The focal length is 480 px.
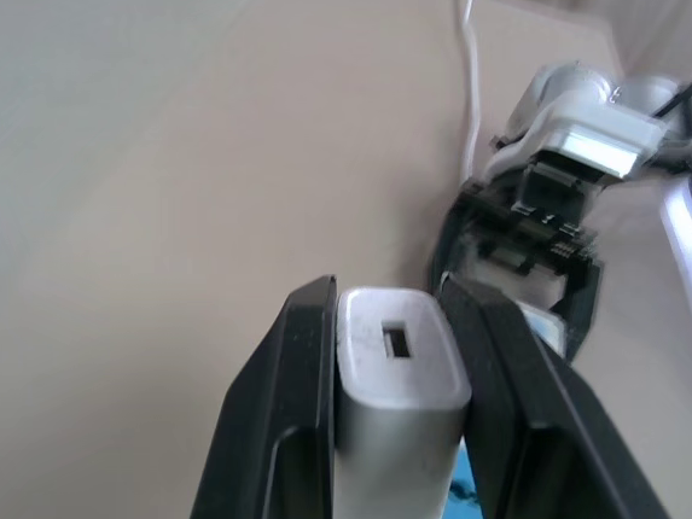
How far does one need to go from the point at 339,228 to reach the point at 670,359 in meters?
0.218

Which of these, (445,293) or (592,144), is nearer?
(445,293)

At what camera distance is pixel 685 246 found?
0.358 metres

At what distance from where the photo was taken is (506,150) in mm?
284

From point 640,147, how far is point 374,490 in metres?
0.210

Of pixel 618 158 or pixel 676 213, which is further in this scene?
pixel 676 213

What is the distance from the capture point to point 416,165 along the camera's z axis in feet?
1.191

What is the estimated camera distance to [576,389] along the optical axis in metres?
0.065

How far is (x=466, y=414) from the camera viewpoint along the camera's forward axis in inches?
2.95

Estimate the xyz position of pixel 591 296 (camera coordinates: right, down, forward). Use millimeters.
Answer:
(132, 20, 259)

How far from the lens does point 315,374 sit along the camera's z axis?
6.6 centimetres

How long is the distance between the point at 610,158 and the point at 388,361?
0.197m

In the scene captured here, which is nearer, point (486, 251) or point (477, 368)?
point (477, 368)

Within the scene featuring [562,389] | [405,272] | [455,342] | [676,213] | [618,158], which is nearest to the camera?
[562,389]

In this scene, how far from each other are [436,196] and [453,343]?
0.271 metres

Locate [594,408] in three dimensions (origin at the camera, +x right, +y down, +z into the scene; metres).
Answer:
(0.033, 0.020, 0.064)

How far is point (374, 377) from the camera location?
0.251 ft

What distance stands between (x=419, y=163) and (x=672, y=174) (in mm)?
184

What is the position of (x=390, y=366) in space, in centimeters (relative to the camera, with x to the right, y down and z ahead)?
(0.7, 1.7, 7.8)

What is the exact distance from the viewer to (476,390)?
73 millimetres

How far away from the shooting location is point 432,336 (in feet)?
0.282

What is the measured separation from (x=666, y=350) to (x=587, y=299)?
8.4 centimetres

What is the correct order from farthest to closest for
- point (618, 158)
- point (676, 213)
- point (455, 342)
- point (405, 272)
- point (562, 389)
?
point (676, 213) → point (405, 272) → point (618, 158) → point (455, 342) → point (562, 389)
